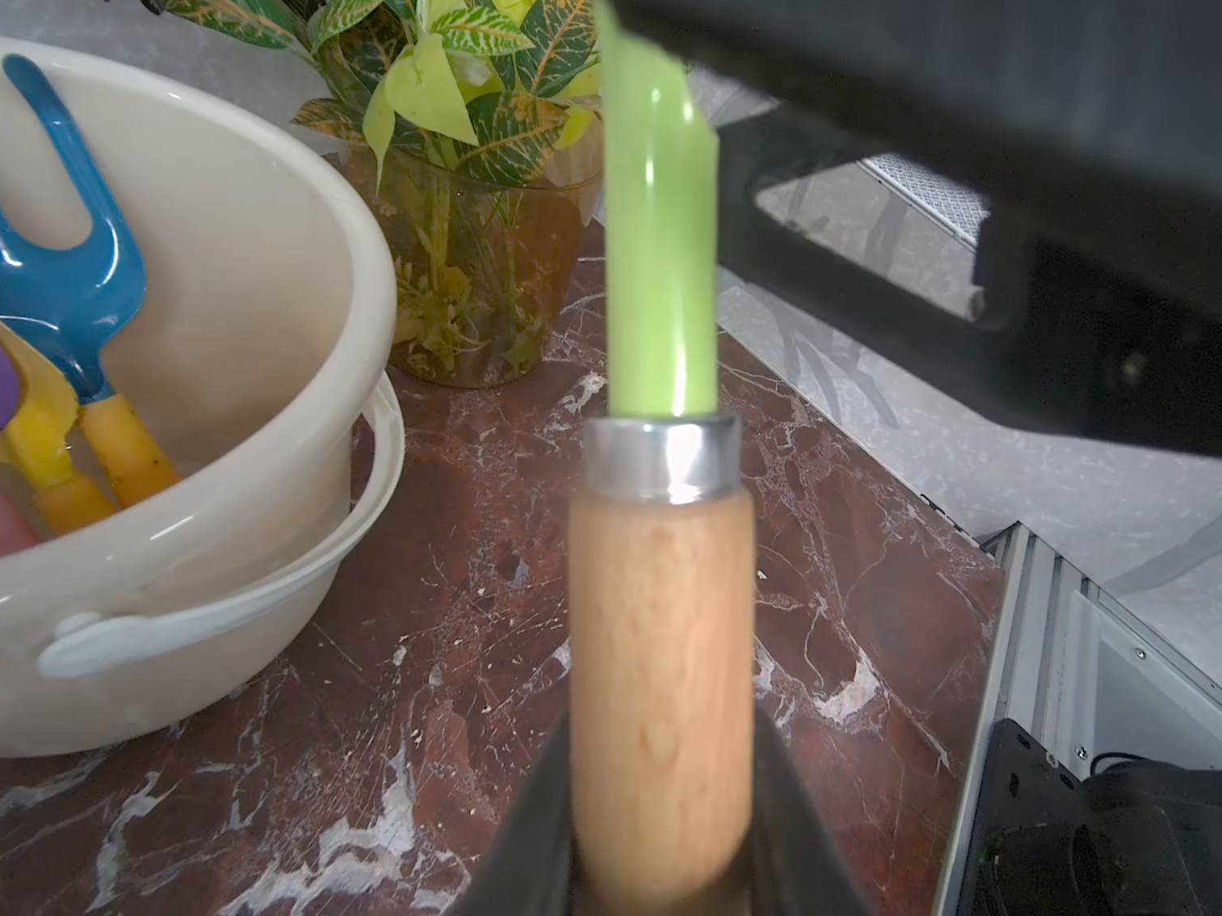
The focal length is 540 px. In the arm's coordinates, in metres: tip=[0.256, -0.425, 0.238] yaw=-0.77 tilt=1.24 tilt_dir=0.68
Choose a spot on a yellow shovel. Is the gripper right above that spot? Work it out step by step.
Yellow shovel: pixel (28, 446)
Where the gripper would land: (493, 877)
Error right in the image ≈ -0.209 m
Error up in the image ≈ 0.106 m
Image right, in the arm's axes = (cos(yaw), sin(yaw)) = (cos(-0.77), sin(-0.77)) = (0.718, -0.696)
Image up, in the arm's axes = (-sin(yaw), cos(yaw)) = (0.696, 0.718)
Move = error right × image right + error up × image up = -0.209 × (0.718, -0.696) + 0.106 × (0.696, 0.718) = (-0.076, 0.222) m
Goal = tip + move = (0.256, -0.425) + (-0.076, 0.222) = (0.180, -0.203) m
Length of the move = √((-0.076)² + 0.222²) = 0.235 m
Lined up (within 0.02 m)? 0.235 ≥ 0.02, so no
